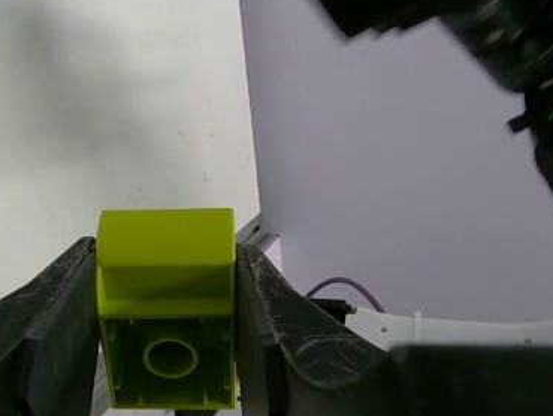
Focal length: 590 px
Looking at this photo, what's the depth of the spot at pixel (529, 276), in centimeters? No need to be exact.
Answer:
83 centimeters
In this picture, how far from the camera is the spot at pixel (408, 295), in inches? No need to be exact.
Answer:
34 inches
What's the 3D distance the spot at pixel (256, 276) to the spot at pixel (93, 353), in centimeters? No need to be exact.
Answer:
4 centimeters
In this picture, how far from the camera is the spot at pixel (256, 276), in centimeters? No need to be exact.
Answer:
12 centimeters
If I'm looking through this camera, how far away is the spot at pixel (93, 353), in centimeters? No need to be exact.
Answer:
12 centimeters
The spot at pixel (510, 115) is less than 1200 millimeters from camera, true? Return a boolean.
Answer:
True
